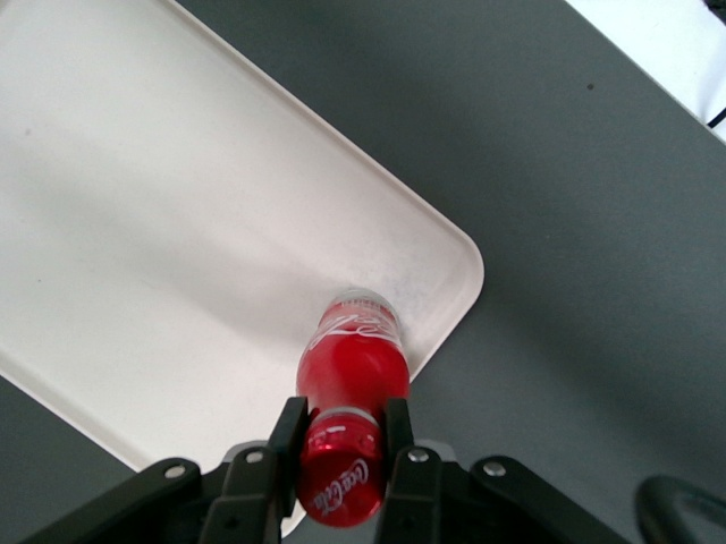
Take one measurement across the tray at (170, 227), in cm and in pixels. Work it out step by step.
Physical size ≈ 27.6 cm
Opposite edges: (38, 400), (286, 92)
Apparent size = sqrt((286 - 38)^2 + (400 - 92)^2) = 395 px
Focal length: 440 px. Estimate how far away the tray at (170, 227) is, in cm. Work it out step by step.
Distance = focal length * physical size / apparent size = 440 * 27.6 / 395 = 30.7 cm
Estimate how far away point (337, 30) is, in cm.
30.4
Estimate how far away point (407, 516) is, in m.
0.079
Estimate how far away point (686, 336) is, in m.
0.329
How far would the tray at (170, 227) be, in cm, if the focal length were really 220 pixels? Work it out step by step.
Distance = focal length * physical size / apparent size = 220 * 27.6 / 395 = 15.4 cm
